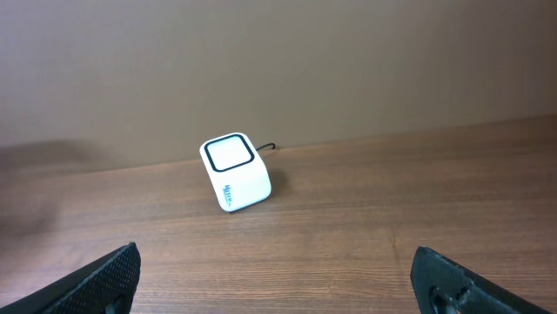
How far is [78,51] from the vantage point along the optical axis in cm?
59.5

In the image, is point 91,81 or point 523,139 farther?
point 91,81

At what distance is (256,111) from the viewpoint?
61.0cm

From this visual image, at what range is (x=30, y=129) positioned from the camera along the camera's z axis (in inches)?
27.70

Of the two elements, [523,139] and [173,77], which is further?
[173,77]

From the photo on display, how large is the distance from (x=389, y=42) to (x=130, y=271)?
55.5 centimetres

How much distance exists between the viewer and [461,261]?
11.58 inches

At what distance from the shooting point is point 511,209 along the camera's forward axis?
34.5cm

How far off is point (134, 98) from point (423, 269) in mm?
674

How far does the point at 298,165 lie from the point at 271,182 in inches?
2.80

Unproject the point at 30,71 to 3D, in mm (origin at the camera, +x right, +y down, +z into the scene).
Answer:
(-553, -191, 629)

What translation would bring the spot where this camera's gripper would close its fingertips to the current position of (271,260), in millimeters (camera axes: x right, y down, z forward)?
(-6, 93, 251)

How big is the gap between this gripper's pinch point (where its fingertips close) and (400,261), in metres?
0.267

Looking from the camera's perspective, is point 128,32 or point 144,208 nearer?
point 144,208

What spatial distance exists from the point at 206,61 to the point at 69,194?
17.30 inches

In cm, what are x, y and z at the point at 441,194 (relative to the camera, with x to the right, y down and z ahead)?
(23.3, 5.4, 39.4)

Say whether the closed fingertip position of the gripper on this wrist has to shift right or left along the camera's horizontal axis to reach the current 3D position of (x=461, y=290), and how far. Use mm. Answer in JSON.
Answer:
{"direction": "right", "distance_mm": 47}

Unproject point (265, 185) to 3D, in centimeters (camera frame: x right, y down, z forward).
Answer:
(-1.6, 4.8, 46.3)

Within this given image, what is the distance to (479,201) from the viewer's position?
368 millimetres

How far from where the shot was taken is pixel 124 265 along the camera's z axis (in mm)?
86

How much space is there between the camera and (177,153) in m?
0.683

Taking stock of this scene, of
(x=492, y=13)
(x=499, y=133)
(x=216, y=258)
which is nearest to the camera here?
(x=216, y=258)

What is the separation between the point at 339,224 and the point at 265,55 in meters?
0.354

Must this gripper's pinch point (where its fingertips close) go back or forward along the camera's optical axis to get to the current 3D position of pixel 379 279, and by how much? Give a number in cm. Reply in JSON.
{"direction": "forward", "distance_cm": 19.9}

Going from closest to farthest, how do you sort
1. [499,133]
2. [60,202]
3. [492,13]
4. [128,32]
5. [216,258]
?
[216,258], [492,13], [499,133], [128,32], [60,202]

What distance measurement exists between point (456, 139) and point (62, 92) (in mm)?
847

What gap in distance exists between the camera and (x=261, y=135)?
0.635 meters
